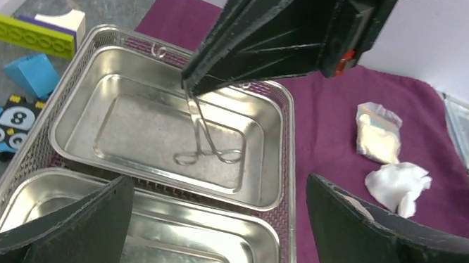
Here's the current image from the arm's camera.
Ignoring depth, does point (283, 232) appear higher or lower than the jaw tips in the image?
Lower
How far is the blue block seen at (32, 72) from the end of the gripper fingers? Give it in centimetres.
28.4 centimetres
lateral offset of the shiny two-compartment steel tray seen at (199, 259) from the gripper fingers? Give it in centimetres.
Left: 2.1 centimetres
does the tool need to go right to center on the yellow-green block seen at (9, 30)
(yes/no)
No
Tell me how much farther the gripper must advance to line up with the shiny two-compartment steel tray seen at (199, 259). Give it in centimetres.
2.4 centimetres
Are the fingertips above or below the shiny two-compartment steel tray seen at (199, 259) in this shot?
Above
